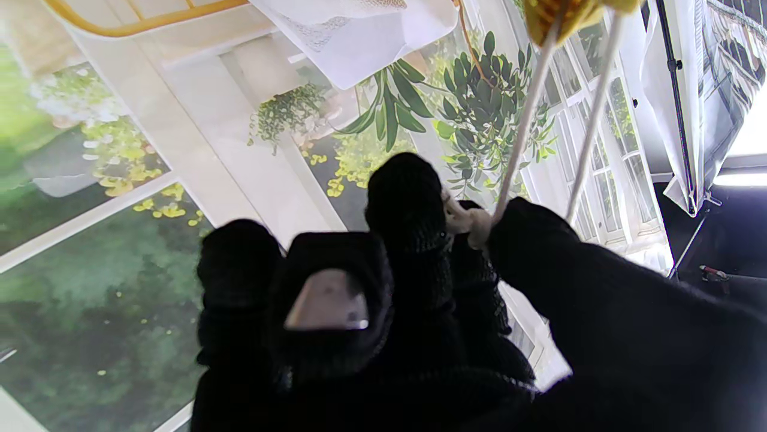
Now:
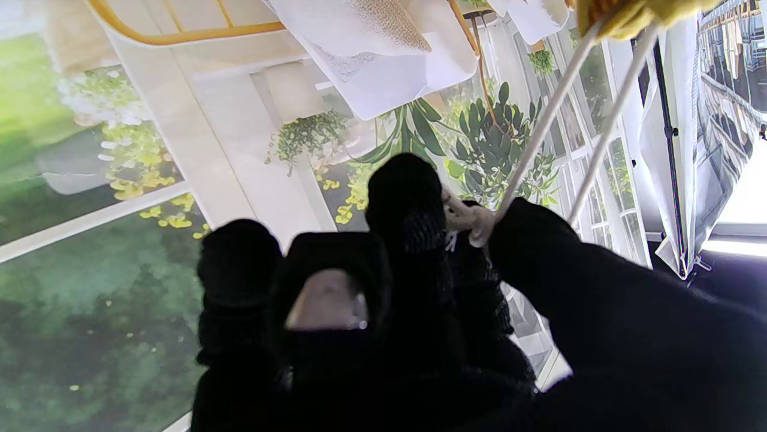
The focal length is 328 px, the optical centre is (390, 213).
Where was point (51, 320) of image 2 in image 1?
[69, 314]
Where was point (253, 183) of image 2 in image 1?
[239, 166]
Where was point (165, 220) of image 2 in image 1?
[159, 211]
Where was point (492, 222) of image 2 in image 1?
on the gripper
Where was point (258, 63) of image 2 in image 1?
[226, 42]
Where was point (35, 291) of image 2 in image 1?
[48, 290]
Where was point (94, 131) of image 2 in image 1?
[74, 132]
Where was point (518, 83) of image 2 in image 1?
[504, 31]
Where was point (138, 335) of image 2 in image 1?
[152, 320]
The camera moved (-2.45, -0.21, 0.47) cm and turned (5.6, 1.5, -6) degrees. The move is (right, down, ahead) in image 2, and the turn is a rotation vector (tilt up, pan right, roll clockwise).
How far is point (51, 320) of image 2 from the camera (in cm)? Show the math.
In image 1: (69, 314)
Lens distortion: too large to triangulate
Estimated depth: about 28.1 cm
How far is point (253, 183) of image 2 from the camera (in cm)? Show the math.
In image 1: (239, 166)
Lens distortion: small
Corrected for the turn = (239, 166) rotated by (-5.6, -1.5, 6) degrees = (234, 182)
Shift in x = 234 - 253 = -19 px
Pixels from centre = 234 - 390 = -156 px
Depth = (focal length * move right - pixels from centre * move ahead) / shift = (328 * (-2.45) - (-156) * 0.47) / (-19) = (-803.6 - (-73.32)) / (-19) = -730.28 / (-19) = 38.4 cm
